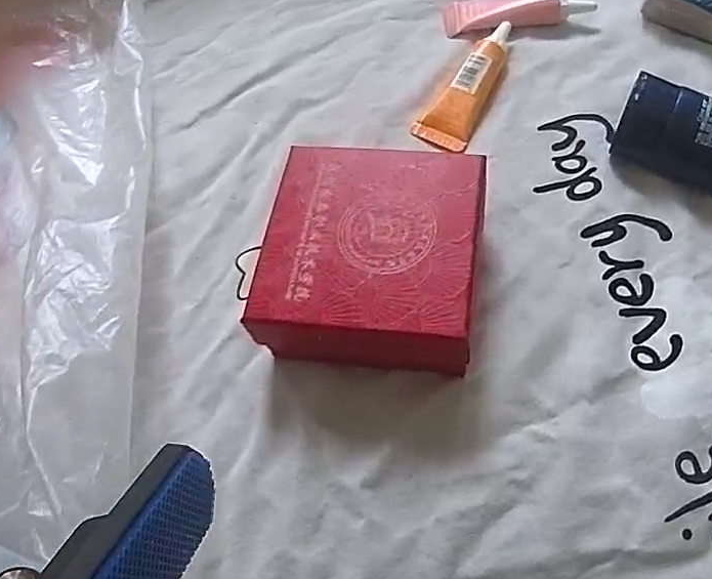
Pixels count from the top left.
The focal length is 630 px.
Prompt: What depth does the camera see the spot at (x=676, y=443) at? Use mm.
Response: 184 mm.

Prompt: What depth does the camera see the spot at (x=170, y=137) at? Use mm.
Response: 273 mm.

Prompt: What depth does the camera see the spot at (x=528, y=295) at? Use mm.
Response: 216 mm.

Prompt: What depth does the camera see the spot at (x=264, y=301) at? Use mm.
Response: 191 mm.

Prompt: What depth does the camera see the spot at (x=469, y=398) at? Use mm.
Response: 202 mm.

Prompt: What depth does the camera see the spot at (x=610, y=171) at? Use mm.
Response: 233 mm.

